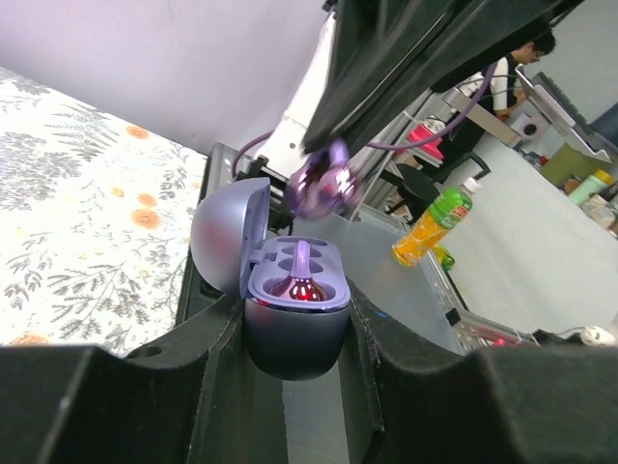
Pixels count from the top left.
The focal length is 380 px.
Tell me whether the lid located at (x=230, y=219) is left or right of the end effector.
Left.
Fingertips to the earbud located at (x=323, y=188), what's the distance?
Approximately 5.4 centimetres.
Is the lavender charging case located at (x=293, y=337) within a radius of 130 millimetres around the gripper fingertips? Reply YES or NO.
YES.
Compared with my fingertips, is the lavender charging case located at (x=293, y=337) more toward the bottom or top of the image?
Bottom.
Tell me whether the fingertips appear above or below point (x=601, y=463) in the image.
Above.
